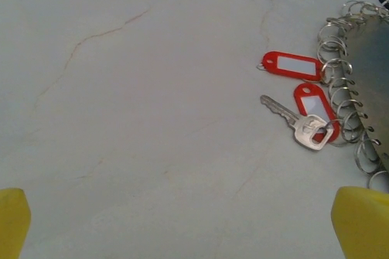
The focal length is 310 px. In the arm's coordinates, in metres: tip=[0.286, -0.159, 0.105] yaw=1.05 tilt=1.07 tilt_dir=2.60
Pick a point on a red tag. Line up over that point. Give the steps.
Red tag: pixel (314, 107)
Spot straight below the gripper: (172, 249)
Offset right in the image ≈ 0.103 m
Offset up in the image ≈ 0.092 m
Image right, in the arm's axes = (cos(yaw), sin(yaw)) = (cos(1.05), sin(1.05)) = (0.498, 0.867)
Image up, in the arm's axes = (-sin(yaw), cos(yaw)) = (-0.867, 0.498)
Move = offset right × image right + offset up × image up = 0.103 × (0.498, 0.867) + 0.092 × (-0.867, 0.498) = (-0.028, 0.135) m
Target = tip + move = (0.286, -0.159) + (-0.028, 0.135) = (0.258, -0.024) m
Distance to move = √((-0.028)² + 0.135²) = 0.138 m
Lined up to begin with (within 0.02 m)? 0.138 ≥ 0.02, so no
